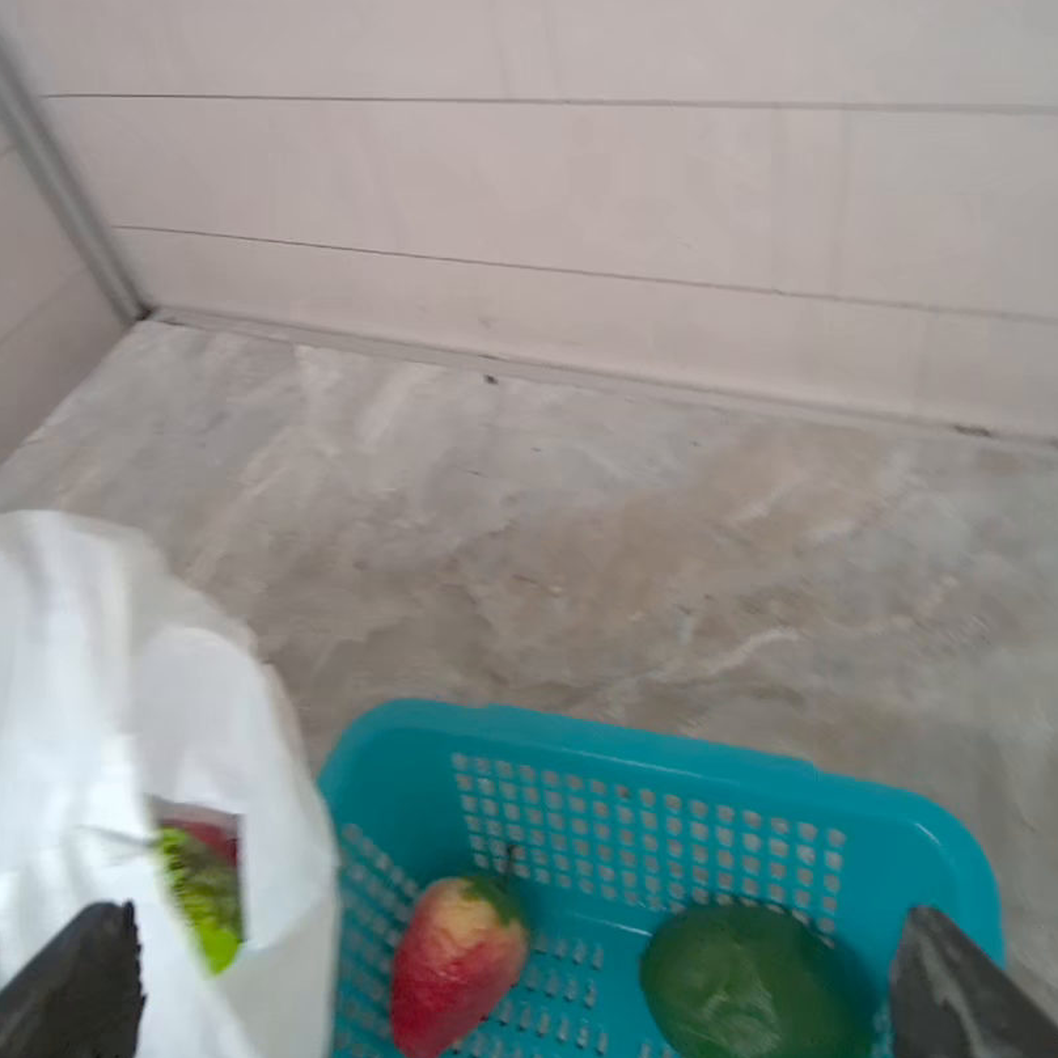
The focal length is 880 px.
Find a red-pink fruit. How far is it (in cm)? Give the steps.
Pixel: (461, 953)
Opposite edges: (398, 946), (507, 991)
Apparent size = √((507 - 398)² + (991 - 946)²) = 118 px
True size ≈ 5.0 cm
Depth = focal length × true size / apparent size = 880 × 5.0 / 118 = 37.3 cm
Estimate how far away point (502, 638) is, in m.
0.541
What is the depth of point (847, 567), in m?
0.524
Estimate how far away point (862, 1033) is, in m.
0.338
